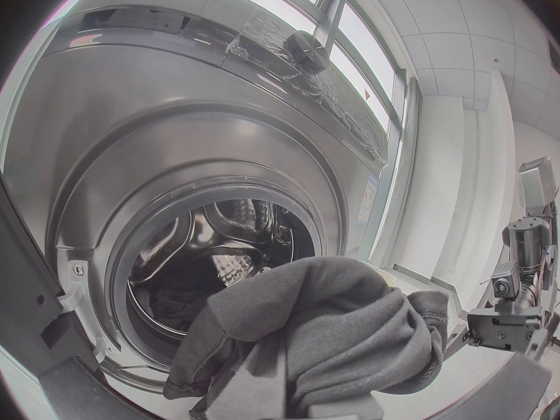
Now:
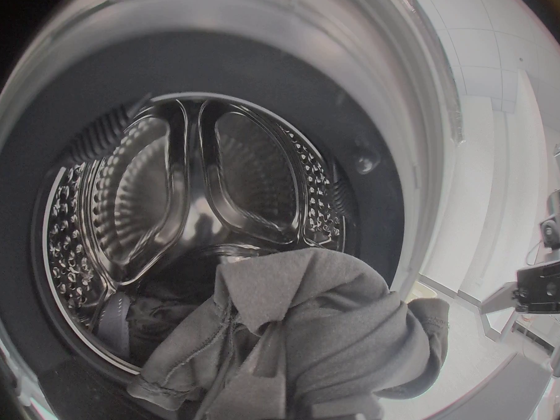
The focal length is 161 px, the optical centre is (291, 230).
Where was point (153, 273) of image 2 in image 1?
[164, 272]
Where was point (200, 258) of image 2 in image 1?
[199, 258]
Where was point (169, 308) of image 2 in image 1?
[181, 294]
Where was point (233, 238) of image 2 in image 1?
[222, 242]
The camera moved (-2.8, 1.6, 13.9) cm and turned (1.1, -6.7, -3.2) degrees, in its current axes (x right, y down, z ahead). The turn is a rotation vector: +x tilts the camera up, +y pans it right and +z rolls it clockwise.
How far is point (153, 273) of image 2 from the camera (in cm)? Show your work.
In image 1: (164, 272)
Lens distortion: too large to triangulate
Depth by eye ≈ 25.0 cm
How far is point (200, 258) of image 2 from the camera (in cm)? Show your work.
In image 1: (199, 258)
Lens distortion: too large to triangulate
Depth by eye ≈ 30.0 cm
